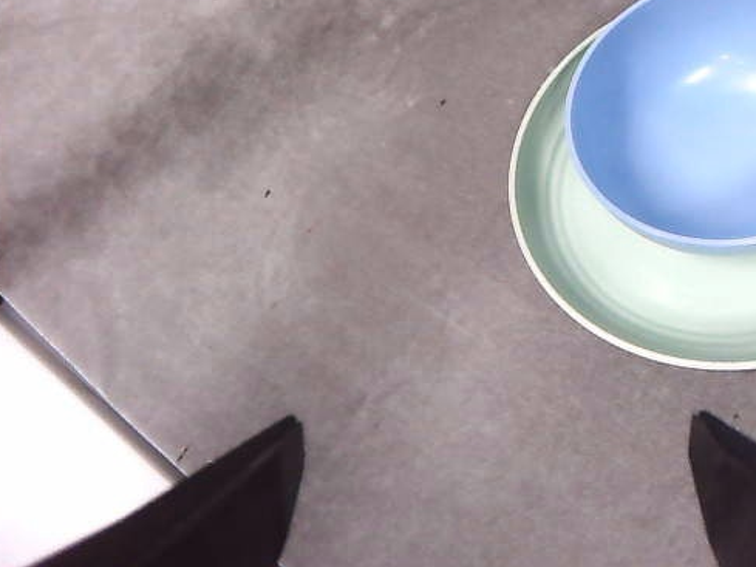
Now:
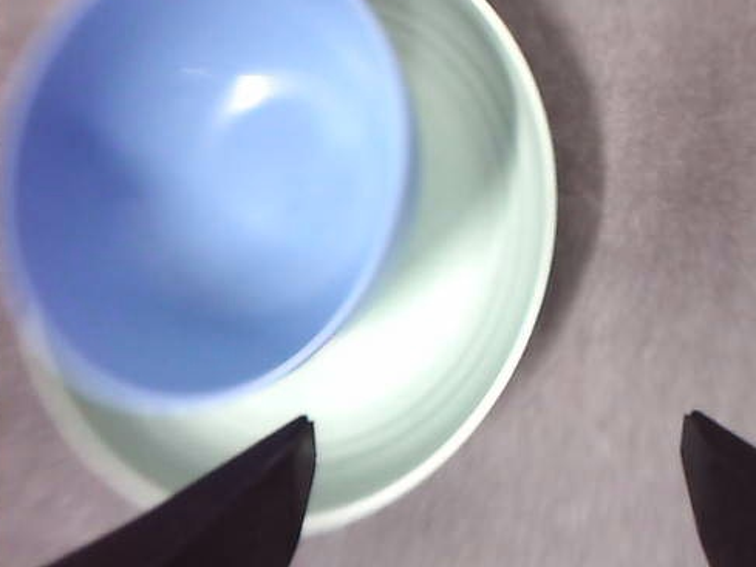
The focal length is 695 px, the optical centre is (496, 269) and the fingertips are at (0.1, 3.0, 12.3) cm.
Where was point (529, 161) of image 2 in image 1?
out of view
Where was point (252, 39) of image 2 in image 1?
out of view
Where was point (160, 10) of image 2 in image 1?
[725, 9]
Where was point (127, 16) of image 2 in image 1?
[698, 8]
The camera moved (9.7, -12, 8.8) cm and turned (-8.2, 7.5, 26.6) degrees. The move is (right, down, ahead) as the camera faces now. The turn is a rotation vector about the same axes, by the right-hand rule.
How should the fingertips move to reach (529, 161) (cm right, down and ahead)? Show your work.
Match in image 1: out of view, so can't triangulate
Depth by eye ~ 21.2 cm
Right of the camera = (x - centre x) * depth / focal length = (529 - 496) * 21.2 / 695 = 1.0 cm
Down from the camera = (y - centre y) * depth / focal length = (161 - 269) * 21.2 / 695 = -3.3 cm
Offset = (right, down, depth) - fingertips = (1.0, -3.3, 21.2) - (0.1, 3.0, 12.3) = (0.9, -6.3, 8.9) cm
Between the fingers? no
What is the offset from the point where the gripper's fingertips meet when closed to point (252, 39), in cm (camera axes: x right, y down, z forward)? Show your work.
Match in image 1: out of view, so can't triangulate
Depth by eye ~ 24.4 cm
Right of the camera = (x - centre x) * depth / focal length = (252 - 496) * 24.4 / 695 = -8.6 cm
Down from the camera = (y - centre y) * depth / focal length = (39 - 269) * 24.4 / 695 = -8.1 cm
Offset = (right, down, depth) - fingertips = (-8.6, -8.1, 24.4) - (0.1, 3.0, 12.3) = (-8.7, -11.1, 12.1) cm
Between the fingers? no
